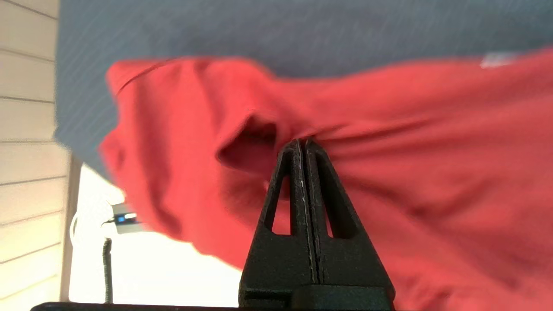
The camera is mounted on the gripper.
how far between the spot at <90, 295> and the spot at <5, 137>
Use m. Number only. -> 0.649
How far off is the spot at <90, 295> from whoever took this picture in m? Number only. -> 1.066
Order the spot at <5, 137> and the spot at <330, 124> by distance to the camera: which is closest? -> spot at <330, 124>
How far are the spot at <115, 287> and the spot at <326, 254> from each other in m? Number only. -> 1.189
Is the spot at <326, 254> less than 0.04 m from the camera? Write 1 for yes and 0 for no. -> 0
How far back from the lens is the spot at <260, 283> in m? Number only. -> 0.070
